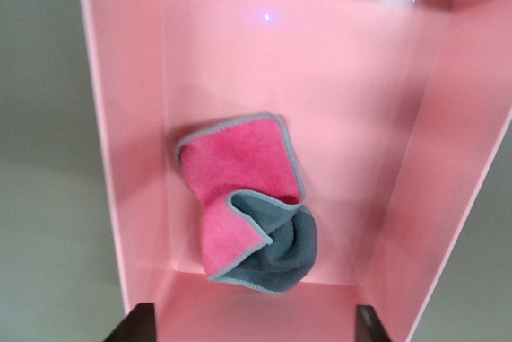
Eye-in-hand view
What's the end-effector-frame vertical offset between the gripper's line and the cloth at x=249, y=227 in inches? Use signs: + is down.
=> -0.2
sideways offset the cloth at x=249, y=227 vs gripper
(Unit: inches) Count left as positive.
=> 0.7
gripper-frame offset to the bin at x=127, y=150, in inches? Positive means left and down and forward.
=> 3.7, -3.0, 3.3
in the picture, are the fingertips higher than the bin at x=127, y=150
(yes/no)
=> no
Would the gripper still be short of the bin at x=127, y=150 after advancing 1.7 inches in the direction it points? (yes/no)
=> yes
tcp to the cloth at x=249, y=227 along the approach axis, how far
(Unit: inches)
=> 6.0
